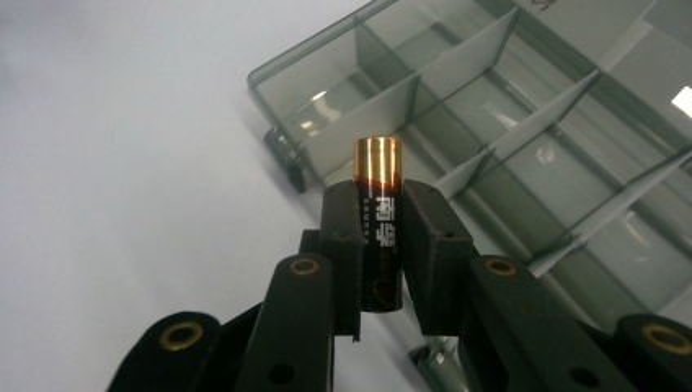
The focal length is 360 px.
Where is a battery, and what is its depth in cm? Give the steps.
Position in the image: (377, 151)
Edges: (377, 138), (377, 311)
Apparent size = 311 - 138 = 173 px
Real size: about 4.5 cm
Distance = focal length * real size / apparent size = 360 * 4.5 / 173 = 9.4 cm
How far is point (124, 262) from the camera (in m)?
0.186
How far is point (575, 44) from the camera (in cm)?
20.5
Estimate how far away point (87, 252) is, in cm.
19.0
